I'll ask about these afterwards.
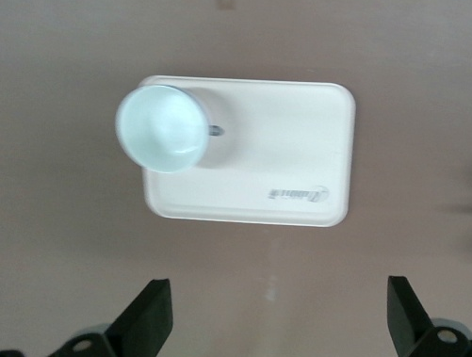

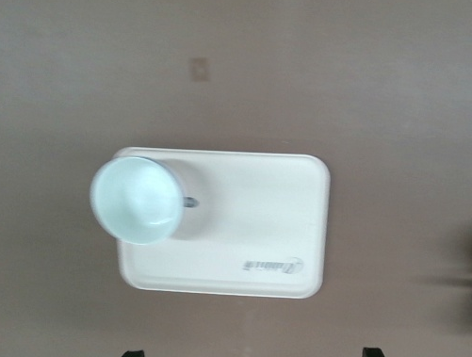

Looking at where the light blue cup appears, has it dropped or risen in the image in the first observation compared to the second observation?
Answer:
risen
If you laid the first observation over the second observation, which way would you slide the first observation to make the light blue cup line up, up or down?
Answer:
down
